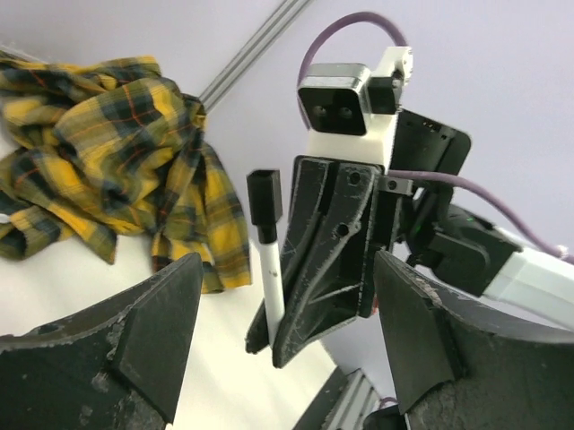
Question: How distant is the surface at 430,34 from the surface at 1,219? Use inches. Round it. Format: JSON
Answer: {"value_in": 30}

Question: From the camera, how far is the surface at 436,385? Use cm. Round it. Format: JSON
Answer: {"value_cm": 9}

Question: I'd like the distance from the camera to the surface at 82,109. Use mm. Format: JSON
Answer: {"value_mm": 416}

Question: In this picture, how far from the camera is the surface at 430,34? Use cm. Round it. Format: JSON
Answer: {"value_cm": 69}

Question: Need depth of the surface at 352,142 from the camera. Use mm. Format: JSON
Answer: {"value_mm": 234}

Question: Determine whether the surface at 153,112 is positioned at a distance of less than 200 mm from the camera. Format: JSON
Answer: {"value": false}

